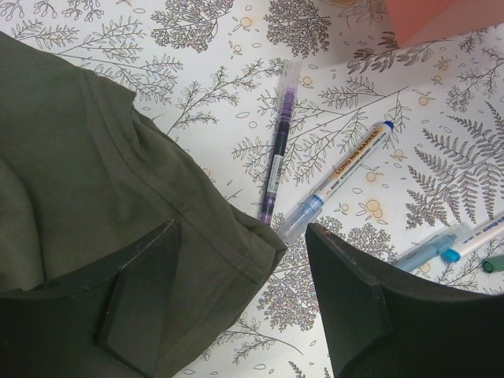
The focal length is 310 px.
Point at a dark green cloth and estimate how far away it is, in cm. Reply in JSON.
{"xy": [91, 175], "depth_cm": 20.2}
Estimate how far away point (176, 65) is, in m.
0.248
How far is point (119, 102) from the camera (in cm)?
19.3
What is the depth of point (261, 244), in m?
0.212
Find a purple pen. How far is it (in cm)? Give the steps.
Location: (291, 71)
Edges: (267, 223), (292, 62)
Apparent size = √((292 − 267)² + (223 − 62)²) = 163 px
Real size ≈ 13.3 cm
Depth = focal length × real size ÷ apparent size = 310 × 13.3 ÷ 163 = 25.3 cm
